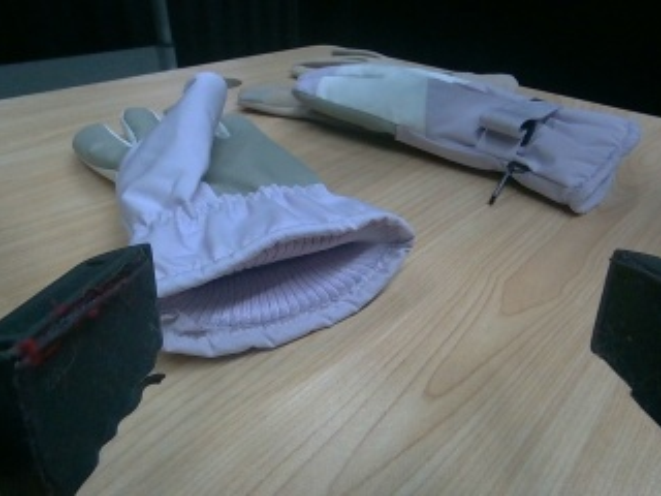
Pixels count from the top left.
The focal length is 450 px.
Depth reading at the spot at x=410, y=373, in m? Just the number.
0.164
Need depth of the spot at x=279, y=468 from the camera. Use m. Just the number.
0.133
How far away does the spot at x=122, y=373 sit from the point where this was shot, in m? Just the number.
0.074
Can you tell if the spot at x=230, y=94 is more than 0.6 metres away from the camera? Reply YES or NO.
NO
